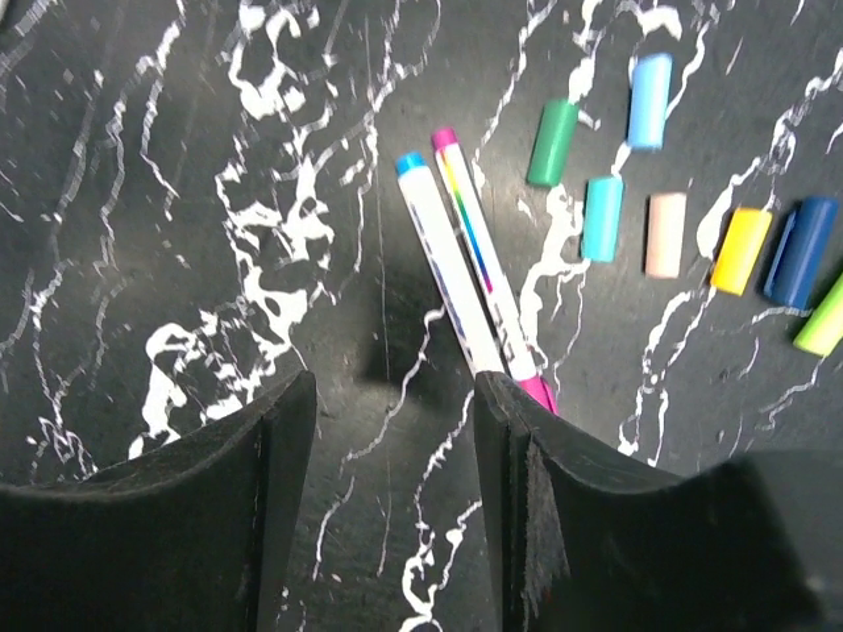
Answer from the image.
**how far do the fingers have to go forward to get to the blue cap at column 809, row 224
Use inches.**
About 2.5 in.

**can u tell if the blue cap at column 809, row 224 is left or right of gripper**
Going by the photo, right.

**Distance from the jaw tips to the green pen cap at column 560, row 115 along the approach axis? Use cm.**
9.2 cm more.

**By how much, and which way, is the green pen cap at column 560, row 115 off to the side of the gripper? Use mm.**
From here, 59 mm to the right.

